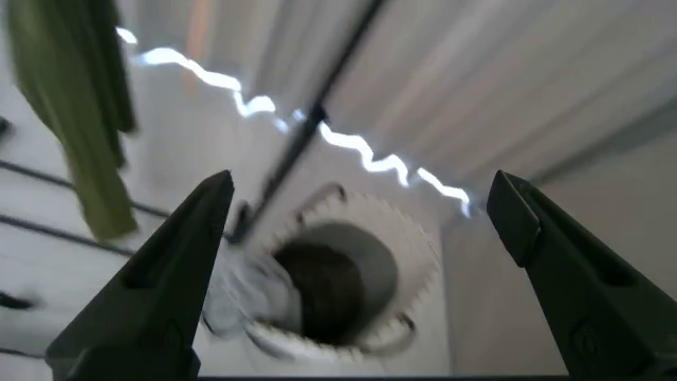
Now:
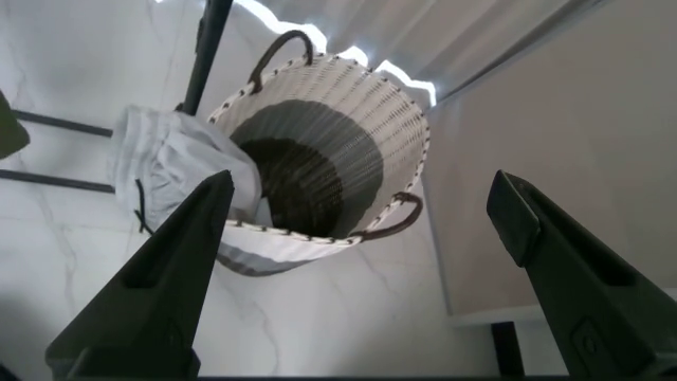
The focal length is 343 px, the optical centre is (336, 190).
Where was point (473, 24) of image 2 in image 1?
[501, 151]
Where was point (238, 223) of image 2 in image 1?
[268, 327]
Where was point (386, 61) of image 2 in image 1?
[422, 169]
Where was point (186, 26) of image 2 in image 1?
[259, 139]
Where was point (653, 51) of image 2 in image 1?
[655, 206]
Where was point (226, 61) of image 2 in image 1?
hidden
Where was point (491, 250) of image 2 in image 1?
[502, 366]
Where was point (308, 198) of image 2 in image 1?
[335, 293]
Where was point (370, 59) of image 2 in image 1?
[408, 169]
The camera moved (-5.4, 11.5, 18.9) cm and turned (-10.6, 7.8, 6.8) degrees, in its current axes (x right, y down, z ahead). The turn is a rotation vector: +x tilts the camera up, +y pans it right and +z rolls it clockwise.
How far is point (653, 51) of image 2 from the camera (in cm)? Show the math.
In image 1: (655, 206)
Lens distortion: small
Corrected for the turn = (655, 206) rotated by (10.6, -7.8, -6.8) degrees = (578, 112)
Parallax in x = 578 − 653 = -75 px
Pixels from centre = 578 − 336 = 242 px
Depth = (focal length × move right − pixels from centre × move ahead) / parallax = (343 × (-5.4) − 242 × 18.9) / (-75) = (-1852.2 − 4573.8) / (-75) = -6426 / (-75) = 85.7 cm
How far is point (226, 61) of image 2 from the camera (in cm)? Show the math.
In image 1: hidden, so can't triangulate
Depth ≈ 108.6 cm
